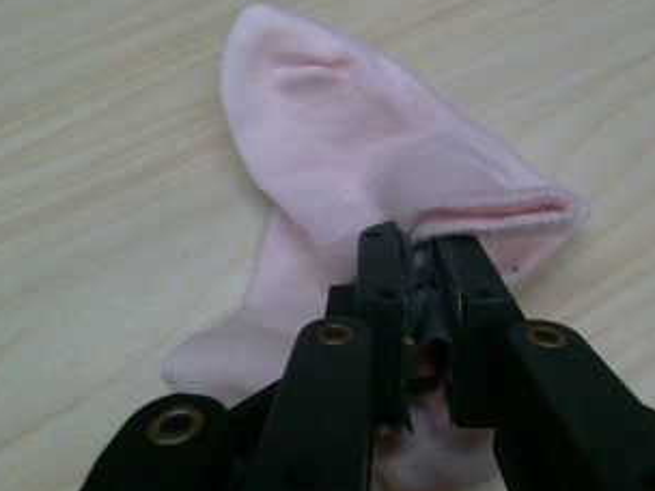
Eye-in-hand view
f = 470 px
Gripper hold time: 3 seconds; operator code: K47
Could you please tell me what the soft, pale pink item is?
It looks like sockwear, folded or bunched up.
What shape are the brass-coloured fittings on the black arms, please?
They are round, like small rings.
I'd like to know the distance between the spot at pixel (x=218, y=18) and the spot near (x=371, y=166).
3.1 inches
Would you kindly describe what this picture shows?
A black two-jawed gripper reaches towards soft pink sockwear lying on a pale surface with a wood-grain look.
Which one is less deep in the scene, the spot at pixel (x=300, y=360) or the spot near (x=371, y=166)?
the spot at pixel (x=300, y=360)
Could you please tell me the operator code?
The operator code is K47.
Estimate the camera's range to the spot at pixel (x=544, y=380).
2.3 inches
